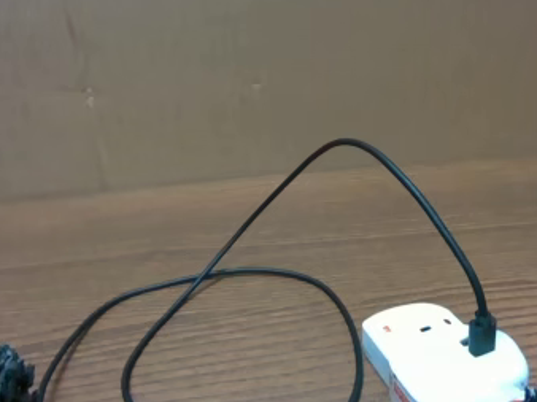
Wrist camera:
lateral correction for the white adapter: right
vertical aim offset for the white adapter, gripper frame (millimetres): down: 127
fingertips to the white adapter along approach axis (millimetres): 122
